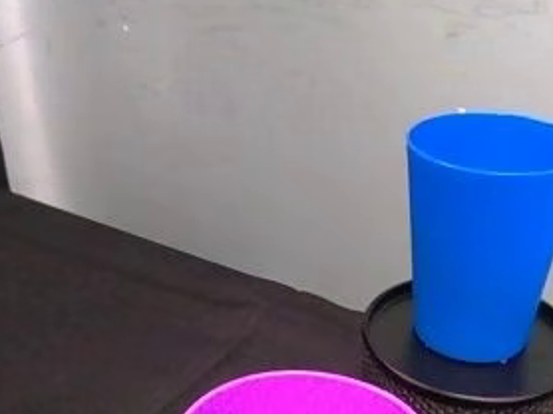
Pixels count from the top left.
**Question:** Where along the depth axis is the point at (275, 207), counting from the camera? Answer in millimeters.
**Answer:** 893 millimetres.

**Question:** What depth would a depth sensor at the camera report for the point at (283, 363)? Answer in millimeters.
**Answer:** 453 millimetres.

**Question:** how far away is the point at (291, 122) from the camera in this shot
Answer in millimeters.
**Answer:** 835 millimetres.

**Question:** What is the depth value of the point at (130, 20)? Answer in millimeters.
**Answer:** 899 millimetres.

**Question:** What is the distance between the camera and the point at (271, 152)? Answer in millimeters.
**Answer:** 863 millimetres.

